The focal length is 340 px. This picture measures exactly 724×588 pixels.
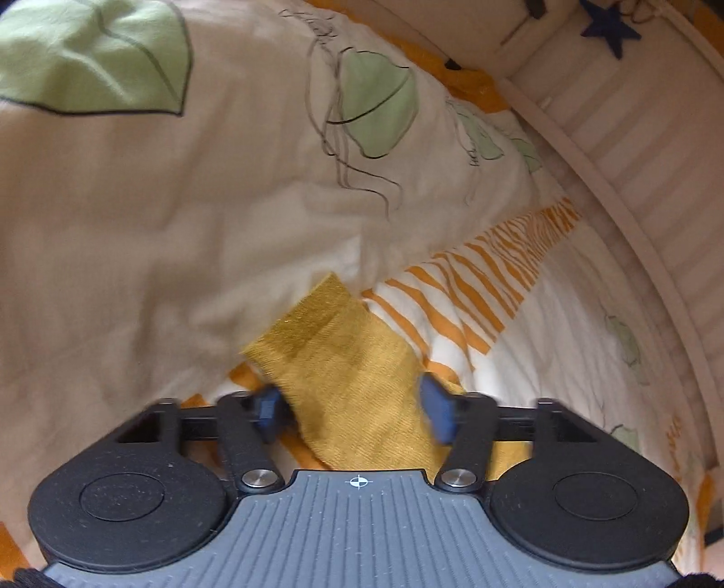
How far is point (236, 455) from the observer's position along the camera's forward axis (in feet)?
0.224

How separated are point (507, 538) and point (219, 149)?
0.568ft

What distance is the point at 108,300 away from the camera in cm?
9.9

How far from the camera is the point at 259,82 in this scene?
0.488 ft

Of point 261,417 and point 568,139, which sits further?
point 568,139

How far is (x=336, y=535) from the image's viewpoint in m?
0.047

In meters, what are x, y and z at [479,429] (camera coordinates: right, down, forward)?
(0.032, 0.034, 0.080)

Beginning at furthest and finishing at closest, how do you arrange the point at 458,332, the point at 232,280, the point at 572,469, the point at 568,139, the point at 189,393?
the point at 568,139 > the point at 458,332 > the point at 232,280 > the point at 189,393 > the point at 572,469

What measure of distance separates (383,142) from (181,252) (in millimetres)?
204

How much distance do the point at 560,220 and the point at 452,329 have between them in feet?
2.787

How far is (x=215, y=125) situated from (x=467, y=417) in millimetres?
157

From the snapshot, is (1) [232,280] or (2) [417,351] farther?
(2) [417,351]

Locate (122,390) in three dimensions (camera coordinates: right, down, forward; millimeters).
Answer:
(-87, 33, 99)

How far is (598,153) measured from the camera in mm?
815

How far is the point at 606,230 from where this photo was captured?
879 millimetres

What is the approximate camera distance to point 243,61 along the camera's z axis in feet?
0.448

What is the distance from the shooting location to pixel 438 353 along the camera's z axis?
214mm

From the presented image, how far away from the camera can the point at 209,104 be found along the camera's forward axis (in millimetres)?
126

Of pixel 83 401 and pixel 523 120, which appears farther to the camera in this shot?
pixel 523 120

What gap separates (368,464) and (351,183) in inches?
7.35

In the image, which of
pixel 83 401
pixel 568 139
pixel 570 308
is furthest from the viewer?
pixel 568 139

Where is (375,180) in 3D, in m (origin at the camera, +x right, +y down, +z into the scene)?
(0.014, -0.099, 0.262)

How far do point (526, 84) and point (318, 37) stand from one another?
41.61 inches
